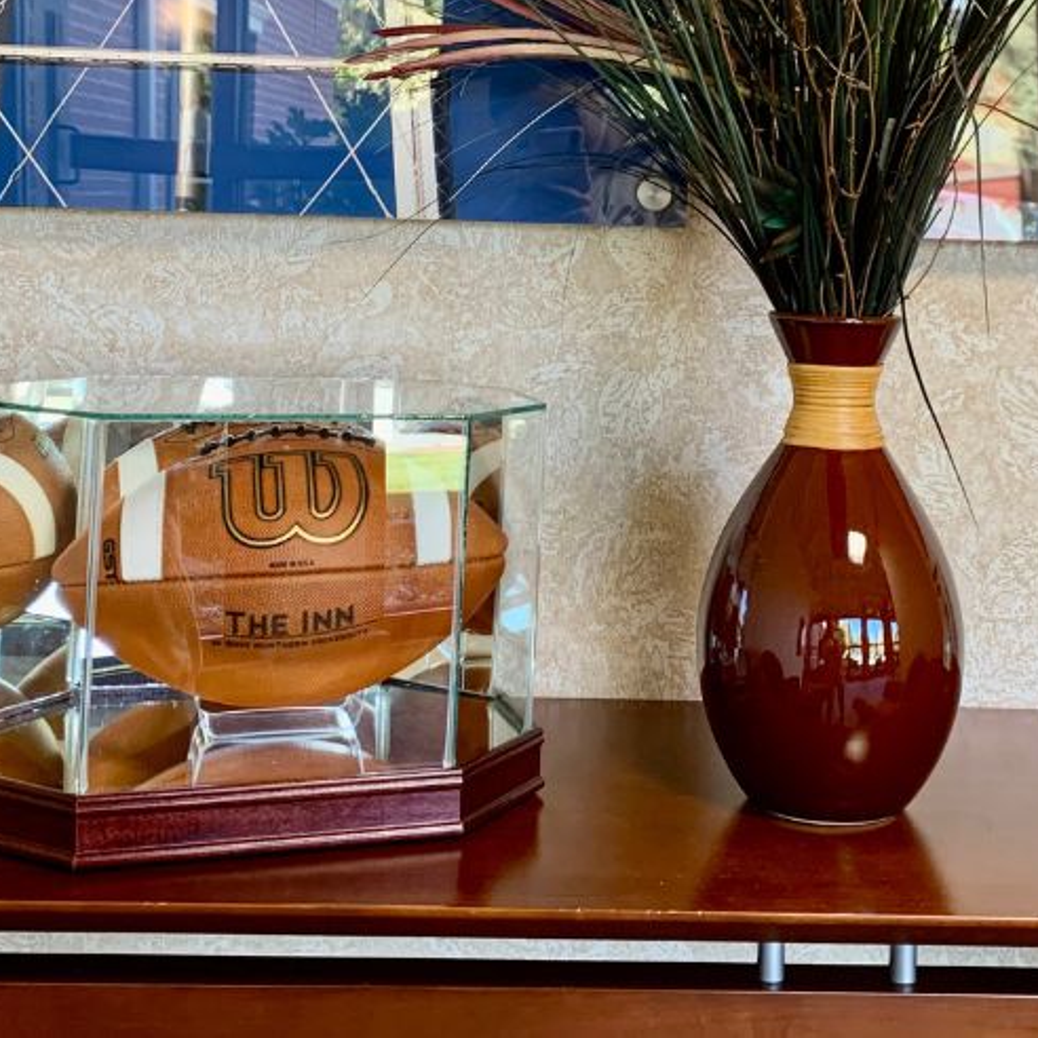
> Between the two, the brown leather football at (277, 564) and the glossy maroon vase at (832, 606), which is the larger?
The glossy maroon vase
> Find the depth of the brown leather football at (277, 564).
139 cm
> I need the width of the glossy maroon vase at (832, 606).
15 cm
